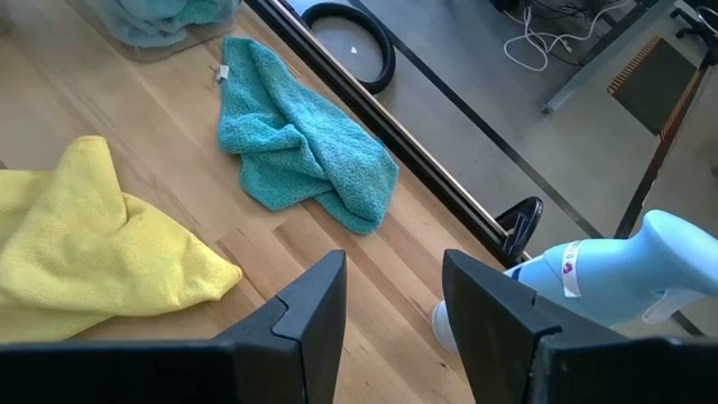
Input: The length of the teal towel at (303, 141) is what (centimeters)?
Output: 23.5 cm
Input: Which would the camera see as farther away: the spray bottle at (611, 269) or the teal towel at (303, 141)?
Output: the teal towel
